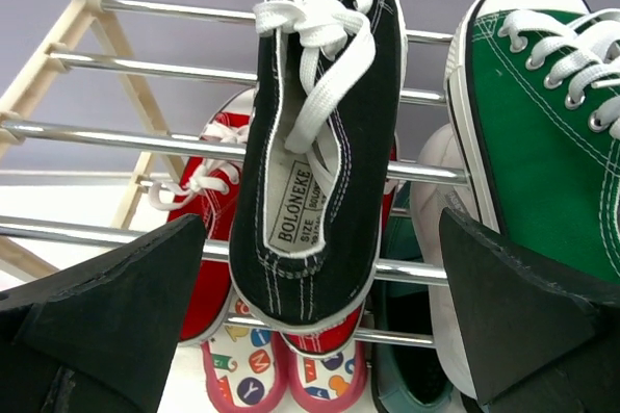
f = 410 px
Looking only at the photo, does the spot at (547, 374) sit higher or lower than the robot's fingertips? lower
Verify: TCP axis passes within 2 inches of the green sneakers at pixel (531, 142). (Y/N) N
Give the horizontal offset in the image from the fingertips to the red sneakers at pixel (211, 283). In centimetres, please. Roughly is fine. left by 8 centimetres
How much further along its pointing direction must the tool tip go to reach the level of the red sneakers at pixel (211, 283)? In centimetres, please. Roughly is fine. 4 centimetres
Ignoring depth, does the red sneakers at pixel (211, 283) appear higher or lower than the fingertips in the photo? lower
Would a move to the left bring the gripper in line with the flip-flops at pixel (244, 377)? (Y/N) Y
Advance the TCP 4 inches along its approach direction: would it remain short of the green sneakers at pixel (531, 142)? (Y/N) N
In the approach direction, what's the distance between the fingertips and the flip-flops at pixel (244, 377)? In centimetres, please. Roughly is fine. 2 centimetres
